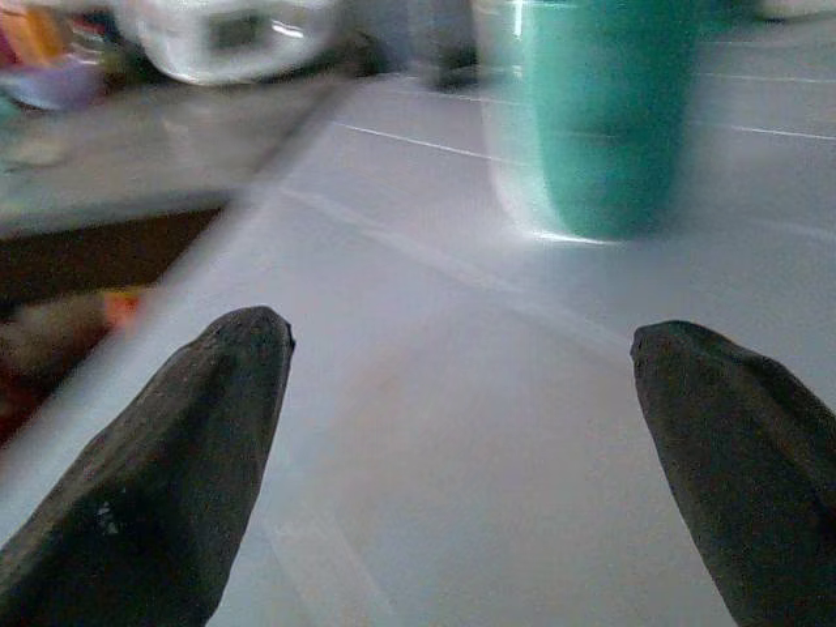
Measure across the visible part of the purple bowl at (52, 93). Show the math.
Physical size ≈ 6.7 cm
Endpoints: (49, 67), (55, 108)
Size in the image = √((55 − 49)² + (108 − 67)²) = 41 px
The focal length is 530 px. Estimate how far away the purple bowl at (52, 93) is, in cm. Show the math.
Distance from the camera = focal length × physical size / size in the image = 530 × 6.7 / 41 = 86.6 cm
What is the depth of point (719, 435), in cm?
7.5
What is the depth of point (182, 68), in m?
0.83
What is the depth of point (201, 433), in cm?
6.5
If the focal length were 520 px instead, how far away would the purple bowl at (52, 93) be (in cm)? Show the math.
Distance from the camera = focal length × physical size / size in the image = 520 × 6.7 / 41 = 85.0 cm
